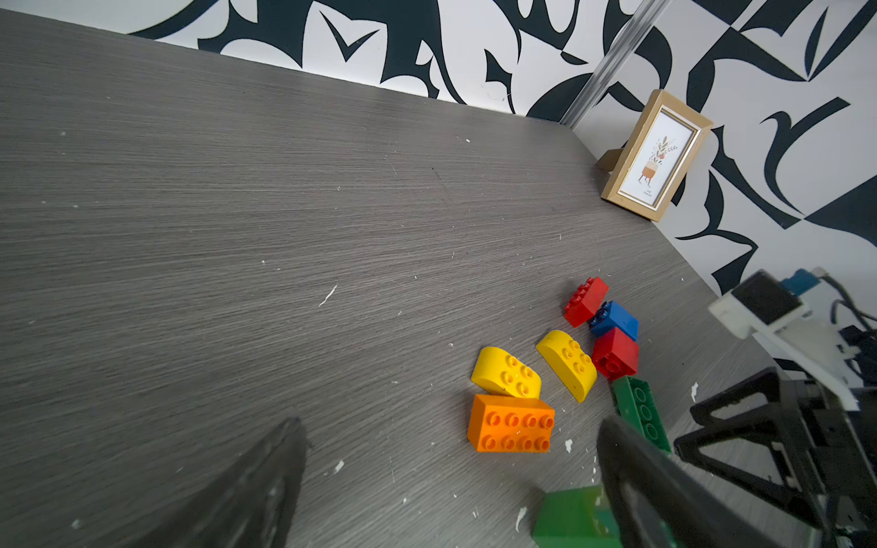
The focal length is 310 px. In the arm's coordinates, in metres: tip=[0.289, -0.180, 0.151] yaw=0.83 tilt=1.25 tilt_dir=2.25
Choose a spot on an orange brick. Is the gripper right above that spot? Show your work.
Orange brick: at (509, 423)
Spot straight below the gripper: (356, 500)
Gap right in the image ≈ 0.095 m
Gap up in the image ≈ 0.044 m
Image right, in the arm's axes = (cos(yaw), sin(yaw)) = (cos(0.83), sin(0.83)) = (0.675, 0.738)
Image up, in the arm's axes = (-sin(yaw), cos(yaw)) = (-0.738, 0.675)
Move = gap right × image right + gap up × image up = 0.095 × (0.675, 0.738) + 0.044 × (-0.738, 0.675) = (0.032, 0.100) m
Goal = tip + move = (0.289, -0.180) + (0.032, 0.100) = (0.321, -0.080) m
Distance to move = √(0.032² + 0.100²) = 0.105 m
Lined up (within 0.02 m)? 0.105 ≥ 0.02, so no
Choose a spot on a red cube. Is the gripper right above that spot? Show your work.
Red cube: at (616, 350)
Spot straight below the gripper: (356, 500)
Gap right in the image ≈ 0.237 m
Gap up in the image ≈ 0.126 m
Image right, in the arm's axes = (cos(yaw), sin(yaw)) = (cos(0.83), sin(0.83)) = (0.675, 0.738)
Image up, in the arm's axes = (-sin(yaw), cos(yaw)) = (-0.738, 0.675)
Move = gap right × image right + gap up × image up = 0.237 × (0.675, 0.738) + 0.126 × (-0.738, 0.675) = (0.067, 0.260) m
Goal = tip + move = (0.289, -0.180) + (0.067, 0.260) = (0.356, 0.080) m
Distance to move = √(0.067² + 0.260²) = 0.268 m
Lined up (within 0.02 m)? 0.268 ≥ 0.02, so no
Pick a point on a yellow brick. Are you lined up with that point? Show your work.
Yellow brick: at (558, 349)
Spot straight below the gripper: (356, 500)
Gap right in the image ≈ 0.170 m
Gap up in the image ≈ 0.121 m
Image right, in the arm's axes = (cos(yaw), sin(yaw)) = (cos(0.83), sin(0.83)) = (0.675, 0.738)
Image up, in the arm's axes = (-sin(yaw), cos(yaw)) = (-0.738, 0.675)
Move = gap right × image right + gap up × image up = 0.170 × (0.675, 0.738) + 0.121 × (-0.738, 0.675) = (0.025, 0.207) m
Goal = tip + move = (0.289, -0.180) + (0.025, 0.207) = (0.314, 0.027) m
Distance to move = √(0.025² + 0.207²) = 0.209 m
Lined up (within 0.02 m)? 0.209 ≥ 0.02, so no
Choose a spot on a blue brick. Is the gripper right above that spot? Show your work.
Blue brick: at (613, 316)
Spot straight below the gripper: (356, 500)
Gap right in the image ≈ 0.250 m
Gap up in the image ≈ 0.168 m
Image right, in the arm's axes = (cos(yaw), sin(yaw)) = (cos(0.83), sin(0.83)) = (0.675, 0.738)
Image up, in the arm's axes = (-sin(yaw), cos(yaw)) = (-0.738, 0.675)
Move = gap right × image right + gap up × image up = 0.250 × (0.675, 0.738) + 0.168 × (-0.738, 0.675) = (0.045, 0.298) m
Goal = tip + move = (0.289, -0.180) + (0.045, 0.298) = (0.334, 0.118) m
Distance to move = √(0.045² + 0.298²) = 0.301 m
Lined up (within 0.02 m)? 0.301 ≥ 0.02, so no
